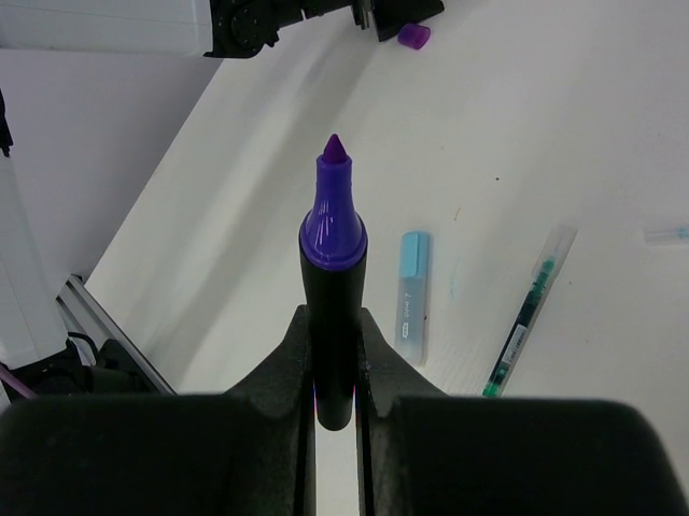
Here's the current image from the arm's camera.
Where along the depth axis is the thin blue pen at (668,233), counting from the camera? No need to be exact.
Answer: Approx. 29 cm
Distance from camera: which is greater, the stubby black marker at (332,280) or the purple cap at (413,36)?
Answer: The purple cap
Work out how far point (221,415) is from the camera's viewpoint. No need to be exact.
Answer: Approx. 3 cm
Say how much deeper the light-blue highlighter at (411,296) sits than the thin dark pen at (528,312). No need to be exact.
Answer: Approx. 5 cm
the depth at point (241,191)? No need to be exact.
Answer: Approx. 55 cm
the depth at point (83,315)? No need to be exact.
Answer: Approx. 64 cm
